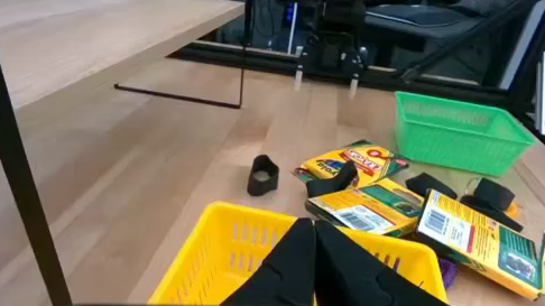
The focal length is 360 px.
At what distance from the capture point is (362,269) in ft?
0.236

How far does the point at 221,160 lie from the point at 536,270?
0.990 ft

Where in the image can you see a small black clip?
(265, 175)

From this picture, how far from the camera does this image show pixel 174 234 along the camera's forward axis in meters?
0.288

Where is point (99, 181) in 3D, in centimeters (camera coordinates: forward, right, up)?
(34.0, -16.3, -2.7)

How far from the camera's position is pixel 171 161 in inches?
14.86

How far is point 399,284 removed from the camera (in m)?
0.066

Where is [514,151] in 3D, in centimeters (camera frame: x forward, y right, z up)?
(45.0, 30.3, 0.1)

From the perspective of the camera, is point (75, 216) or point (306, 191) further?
point (306, 191)

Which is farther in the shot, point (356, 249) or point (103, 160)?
point (103, 160)

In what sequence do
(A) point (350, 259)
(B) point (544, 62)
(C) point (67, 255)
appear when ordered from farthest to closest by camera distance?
(B) point (544, 62), (C) point (67, 255), (A) point (350, 259)

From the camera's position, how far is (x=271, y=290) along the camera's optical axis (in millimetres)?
62

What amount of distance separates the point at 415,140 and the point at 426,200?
140mm

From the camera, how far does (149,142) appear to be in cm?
40.8

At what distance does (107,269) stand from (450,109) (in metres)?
0.510

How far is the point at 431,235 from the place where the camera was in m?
0.306

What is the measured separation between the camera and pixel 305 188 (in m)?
0.369

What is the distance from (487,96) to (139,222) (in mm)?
703
